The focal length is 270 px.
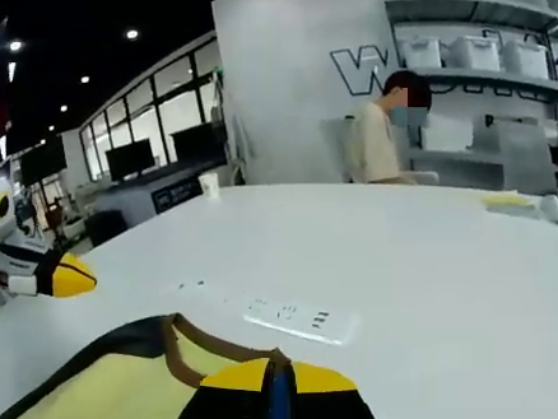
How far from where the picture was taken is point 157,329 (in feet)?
0.870

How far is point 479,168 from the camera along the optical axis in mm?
1628

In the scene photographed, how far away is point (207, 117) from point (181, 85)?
73.8 cm

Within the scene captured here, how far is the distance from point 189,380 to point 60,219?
4.554 meters

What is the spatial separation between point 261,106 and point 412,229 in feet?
7.651

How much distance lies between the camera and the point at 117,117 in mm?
4527

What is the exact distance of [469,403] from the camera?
13.8cm

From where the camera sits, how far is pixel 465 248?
1.201 feet

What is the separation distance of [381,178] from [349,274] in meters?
0.797

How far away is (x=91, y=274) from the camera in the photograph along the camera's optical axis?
0.753ft

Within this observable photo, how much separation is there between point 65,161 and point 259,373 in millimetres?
2887

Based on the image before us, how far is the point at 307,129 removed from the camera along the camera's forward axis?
8.076 ft

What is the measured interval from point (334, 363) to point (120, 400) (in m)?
0.217

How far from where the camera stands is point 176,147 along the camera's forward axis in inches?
146.64

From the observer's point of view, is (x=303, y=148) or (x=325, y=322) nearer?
(x=325, y=322)

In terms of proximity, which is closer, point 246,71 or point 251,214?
point 251,214

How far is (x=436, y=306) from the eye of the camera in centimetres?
26.5

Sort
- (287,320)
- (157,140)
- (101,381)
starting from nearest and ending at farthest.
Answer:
(101,381) → (287,320) → (157,140)

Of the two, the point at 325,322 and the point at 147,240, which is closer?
the point at 325,322

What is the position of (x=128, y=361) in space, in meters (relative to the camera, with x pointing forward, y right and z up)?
(0.223, -0.162, -0.159)

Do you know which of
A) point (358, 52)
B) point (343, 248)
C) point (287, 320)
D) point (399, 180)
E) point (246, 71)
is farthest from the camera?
point (246, 71)

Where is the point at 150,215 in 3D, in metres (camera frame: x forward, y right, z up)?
(2.152, -1.102, -0.035)

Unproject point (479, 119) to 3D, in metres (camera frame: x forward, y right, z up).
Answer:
(1.726, 1.685, 0.817)
